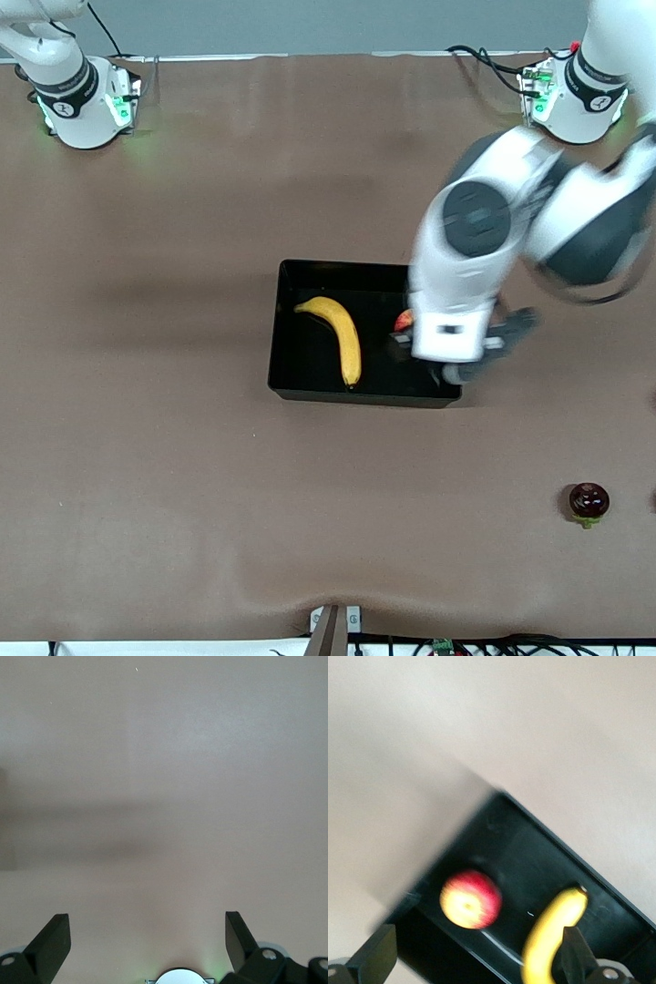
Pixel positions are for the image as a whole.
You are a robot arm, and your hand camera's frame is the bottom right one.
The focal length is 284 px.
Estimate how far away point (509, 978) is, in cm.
44.7
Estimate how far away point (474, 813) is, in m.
0.41
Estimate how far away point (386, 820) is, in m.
0.42
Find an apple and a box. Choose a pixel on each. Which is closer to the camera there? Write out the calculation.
Apple: at (471, 899), depth ~ 36.2 cm
Box: at (531, 850), depth ~ 40.8 cm
Compare the depths: 36.2 < 40.8
Answer: apple
